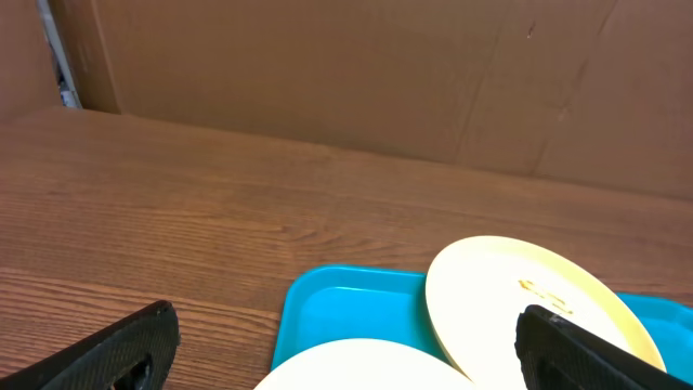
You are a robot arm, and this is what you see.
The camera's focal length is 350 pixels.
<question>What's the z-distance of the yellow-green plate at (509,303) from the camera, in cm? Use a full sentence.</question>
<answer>The image puts the yellow-green plate at (509,303) at a depth of 31.8 centimetres.</answer>
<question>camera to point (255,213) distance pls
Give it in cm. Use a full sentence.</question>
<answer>Relative to the camera, point (255,213) sits at a depth of 41.2 centimetres.</answer>
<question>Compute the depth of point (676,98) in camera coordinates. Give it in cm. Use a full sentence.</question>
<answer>From the viewpoint of this photo, point (676,98) is 52.7 centimetres away.</answer>
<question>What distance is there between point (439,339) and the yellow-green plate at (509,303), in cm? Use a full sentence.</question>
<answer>The 3D distance between point (439,339) and the yellow-green plate at (509,303) comes to 10.4 centimetres.</answer>
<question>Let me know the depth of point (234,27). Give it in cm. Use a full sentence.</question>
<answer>The camera is separated from point (234,27) by 53.8 centimetres.</answer>
